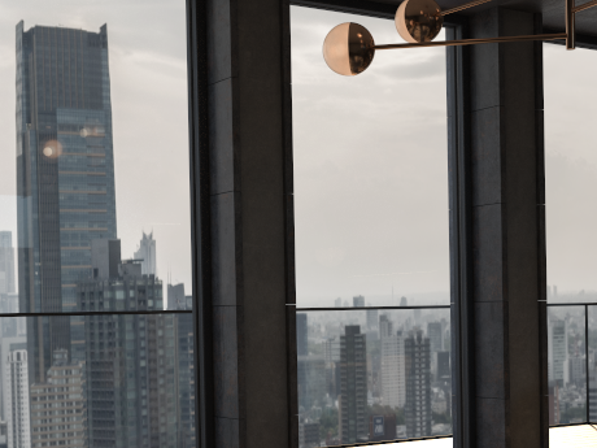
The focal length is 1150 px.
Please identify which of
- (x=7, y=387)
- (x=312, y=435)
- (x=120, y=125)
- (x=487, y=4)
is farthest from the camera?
(x=487, y=4)

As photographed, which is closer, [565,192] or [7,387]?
[7,387]

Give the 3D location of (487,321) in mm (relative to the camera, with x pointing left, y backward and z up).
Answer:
(-1176, -7188, -611)

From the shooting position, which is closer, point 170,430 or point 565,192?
point 170,430

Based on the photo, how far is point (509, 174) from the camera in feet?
23.7

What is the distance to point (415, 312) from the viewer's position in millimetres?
7079

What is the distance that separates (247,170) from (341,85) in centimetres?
105

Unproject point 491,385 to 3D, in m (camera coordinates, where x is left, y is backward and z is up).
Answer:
(-1.20, -7.14, -1.00)

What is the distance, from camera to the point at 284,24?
6.32 meters

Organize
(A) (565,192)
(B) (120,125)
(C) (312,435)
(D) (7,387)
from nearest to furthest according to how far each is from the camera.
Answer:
(D) (7,387), (B) (120,125), (C) (312,435), (A) (565,192)

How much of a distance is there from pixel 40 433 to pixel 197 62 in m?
2.15

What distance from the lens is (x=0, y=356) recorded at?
557 cm

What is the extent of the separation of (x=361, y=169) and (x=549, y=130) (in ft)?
5.30

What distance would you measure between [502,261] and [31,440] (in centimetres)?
310

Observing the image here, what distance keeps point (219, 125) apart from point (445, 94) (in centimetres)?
179

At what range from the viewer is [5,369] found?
220 inches

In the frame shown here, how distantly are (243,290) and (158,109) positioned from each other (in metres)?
1.07

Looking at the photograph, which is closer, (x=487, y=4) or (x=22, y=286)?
(x=22, y=286)

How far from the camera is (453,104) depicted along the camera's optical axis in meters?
7.37

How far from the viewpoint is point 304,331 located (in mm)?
6604

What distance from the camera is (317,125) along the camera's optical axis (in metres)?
6.76

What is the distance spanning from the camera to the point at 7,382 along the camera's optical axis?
5575 millimetres

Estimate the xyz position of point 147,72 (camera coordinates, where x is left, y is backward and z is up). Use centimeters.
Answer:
(81, -616, 80)
